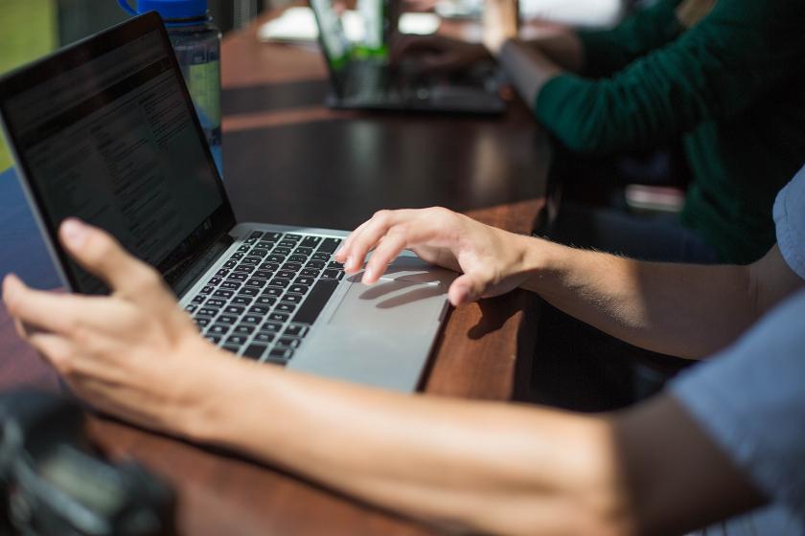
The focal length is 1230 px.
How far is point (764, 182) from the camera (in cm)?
175.1
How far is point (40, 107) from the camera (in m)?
1.053
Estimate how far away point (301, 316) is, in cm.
115.9
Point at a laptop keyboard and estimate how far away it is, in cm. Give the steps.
Position in the image: (268, 294)
Edge pixels: (207, 338), (339, 240)
Size in the image = √((339 - 207)² + (338 - 240)²) = 164 px
Physical size ≈ 16.0 cm
Distance from the camera = focal length · physical size / size in the image = 1230 · 16.0 / 164 = 120.0 cm
